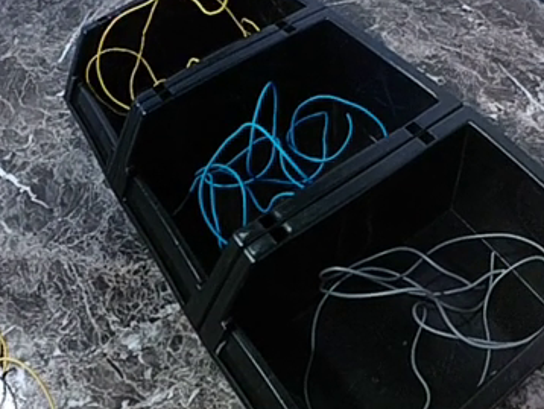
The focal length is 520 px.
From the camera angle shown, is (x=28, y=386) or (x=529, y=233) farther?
(x=28, y=386)

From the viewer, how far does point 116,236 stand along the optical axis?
13.50 inches

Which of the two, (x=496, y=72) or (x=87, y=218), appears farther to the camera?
(x=496, y=72)

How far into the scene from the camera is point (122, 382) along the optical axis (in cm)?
28.2

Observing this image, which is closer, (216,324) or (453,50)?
(216,324)

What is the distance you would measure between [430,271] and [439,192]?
4.5cm

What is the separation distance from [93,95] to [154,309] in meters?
0.174

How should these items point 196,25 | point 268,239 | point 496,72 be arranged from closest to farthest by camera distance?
point 268,239
point 496,72
point 196,25

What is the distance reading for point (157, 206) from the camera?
29.1 cm

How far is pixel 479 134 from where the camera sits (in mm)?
249

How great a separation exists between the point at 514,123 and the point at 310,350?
219 mm

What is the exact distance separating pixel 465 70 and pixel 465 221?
0.491ft

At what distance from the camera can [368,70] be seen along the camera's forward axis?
308 mm

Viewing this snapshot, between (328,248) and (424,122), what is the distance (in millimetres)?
81

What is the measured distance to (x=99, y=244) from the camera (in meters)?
0.342

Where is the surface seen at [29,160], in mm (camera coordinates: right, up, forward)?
(-202, 37, 403)

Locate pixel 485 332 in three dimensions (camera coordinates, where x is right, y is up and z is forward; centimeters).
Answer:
(11.7, -6.9, 26.2)

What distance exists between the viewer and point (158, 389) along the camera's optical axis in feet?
0.907

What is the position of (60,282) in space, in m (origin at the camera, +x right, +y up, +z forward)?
(-0.142, -0.052, 0.328)

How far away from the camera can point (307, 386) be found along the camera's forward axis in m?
0.263

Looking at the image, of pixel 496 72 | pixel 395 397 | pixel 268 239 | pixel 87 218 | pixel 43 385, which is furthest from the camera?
pixel 496 72

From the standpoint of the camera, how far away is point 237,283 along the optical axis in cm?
23.2

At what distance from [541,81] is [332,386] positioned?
287 mm
